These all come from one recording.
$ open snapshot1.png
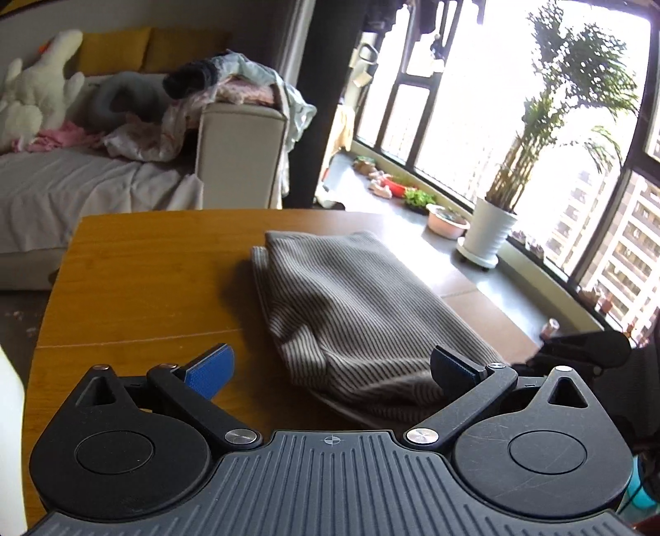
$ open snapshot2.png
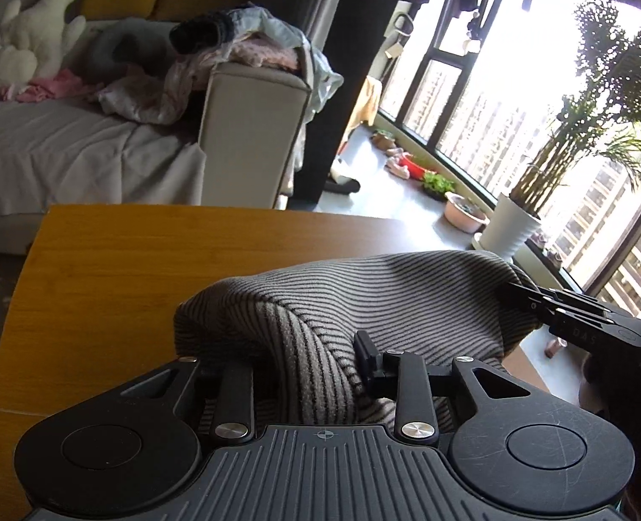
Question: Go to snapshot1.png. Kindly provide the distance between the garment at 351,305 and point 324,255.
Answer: It's about 83mm.

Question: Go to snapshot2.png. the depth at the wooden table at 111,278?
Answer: I'd say 254mm.

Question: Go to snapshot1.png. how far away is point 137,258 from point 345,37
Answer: approx 1335mm

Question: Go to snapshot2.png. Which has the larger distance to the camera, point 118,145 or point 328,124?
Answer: Point 328,124 lies farther out.

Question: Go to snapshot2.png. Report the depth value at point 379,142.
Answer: It's about 2961mm away.

